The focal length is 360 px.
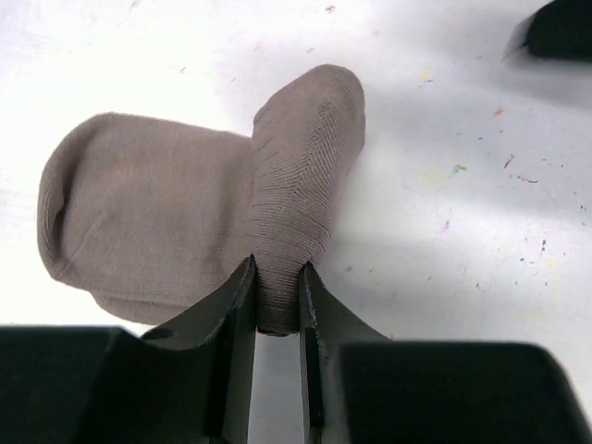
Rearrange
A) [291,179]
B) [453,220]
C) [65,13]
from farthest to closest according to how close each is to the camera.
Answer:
[453,220], [65,13], [291,179]

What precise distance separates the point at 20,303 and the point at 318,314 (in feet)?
0.455

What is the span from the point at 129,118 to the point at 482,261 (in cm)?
18.9

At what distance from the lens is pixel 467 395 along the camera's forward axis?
3.0 centimetres

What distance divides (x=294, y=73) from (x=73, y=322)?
0.150m

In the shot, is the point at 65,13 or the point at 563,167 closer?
the point at 65,13

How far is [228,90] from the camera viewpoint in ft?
0.544

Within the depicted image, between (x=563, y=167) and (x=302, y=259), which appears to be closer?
(x=302, y=259)

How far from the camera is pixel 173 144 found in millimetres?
150

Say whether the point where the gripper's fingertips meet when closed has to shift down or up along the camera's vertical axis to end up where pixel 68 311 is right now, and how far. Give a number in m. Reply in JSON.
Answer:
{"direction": "down", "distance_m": 0.020}

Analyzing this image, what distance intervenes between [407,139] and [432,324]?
0.097m

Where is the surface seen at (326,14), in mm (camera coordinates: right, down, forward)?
(15, -101, 173)

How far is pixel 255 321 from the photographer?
109 mm

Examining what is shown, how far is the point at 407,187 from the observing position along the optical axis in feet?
0.606

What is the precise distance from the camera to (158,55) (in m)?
0.159

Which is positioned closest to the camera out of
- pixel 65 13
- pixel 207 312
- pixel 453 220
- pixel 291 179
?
pixel 207 312

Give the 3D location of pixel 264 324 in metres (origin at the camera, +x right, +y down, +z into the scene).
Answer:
(-0.011, 0.035, 0.126)

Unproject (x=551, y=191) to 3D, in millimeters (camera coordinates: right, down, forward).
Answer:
(145, -19, 202)

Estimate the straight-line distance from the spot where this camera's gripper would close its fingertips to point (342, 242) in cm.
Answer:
4.3

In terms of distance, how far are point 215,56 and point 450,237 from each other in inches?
5.79

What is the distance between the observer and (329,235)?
138mm

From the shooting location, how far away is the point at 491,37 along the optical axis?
7.52 inches

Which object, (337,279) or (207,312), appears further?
(337,279)

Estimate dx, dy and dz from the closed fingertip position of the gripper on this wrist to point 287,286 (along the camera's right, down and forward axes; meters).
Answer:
(0.003, 0.004, -0.021)

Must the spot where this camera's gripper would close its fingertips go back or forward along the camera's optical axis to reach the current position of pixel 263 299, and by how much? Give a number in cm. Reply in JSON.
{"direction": "back", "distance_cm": 2.3}

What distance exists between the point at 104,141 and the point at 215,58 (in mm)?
62

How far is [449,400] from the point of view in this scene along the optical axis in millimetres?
30
